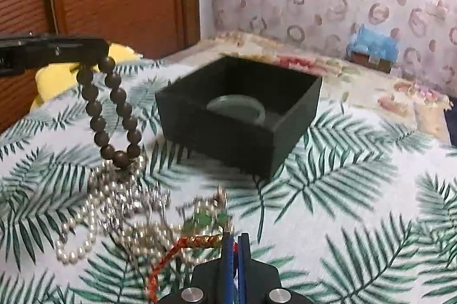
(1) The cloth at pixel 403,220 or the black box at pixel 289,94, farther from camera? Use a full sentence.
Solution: In terms of distance to the camera, between the cloth at pixel 403,220 and the black box at pixel 289,94 the larger belongs to the black box.
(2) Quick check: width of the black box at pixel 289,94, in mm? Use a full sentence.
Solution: The black box at pixel 289,94 is approximately 151 mm in width.
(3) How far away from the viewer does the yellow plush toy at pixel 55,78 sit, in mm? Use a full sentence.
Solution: In this image, the depth of the yellow plush toy at pixel 55,78 is roughly 563 mm.
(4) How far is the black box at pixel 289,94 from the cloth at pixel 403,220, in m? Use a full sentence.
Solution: distance from the black box at pixel 289,94 to the cloth at pixel 403,220 is roughly 0.188 m
